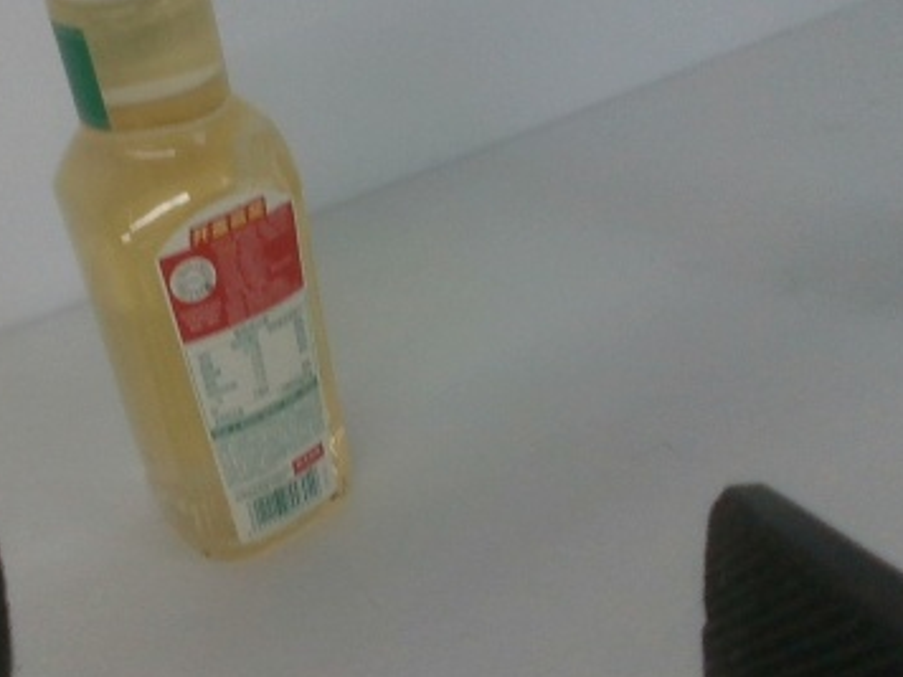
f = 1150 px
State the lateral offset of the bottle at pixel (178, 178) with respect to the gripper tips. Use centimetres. Should be 4.2 centimetres to the left.
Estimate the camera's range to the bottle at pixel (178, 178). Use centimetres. I'd estimate 29.7 centimetres.
